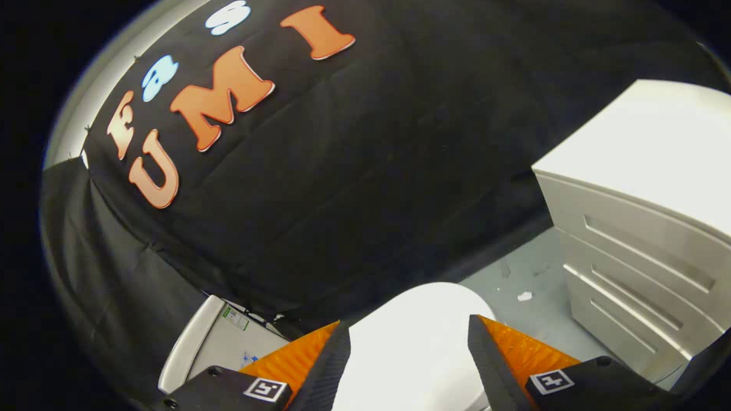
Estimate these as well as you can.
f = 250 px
Depth to the pale grey floor at pixel (524, 298), please. I need it in mm. Answer in JSON.
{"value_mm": 702}

Could you estimate how far the spot at pixel (222, 236) is from the camera in mm? Answer in JSON.
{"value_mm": 950}

How far does the spot at pixel (235, 237) lie from the point of view of this shot in mm? Answer in JSON.
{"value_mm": 954}

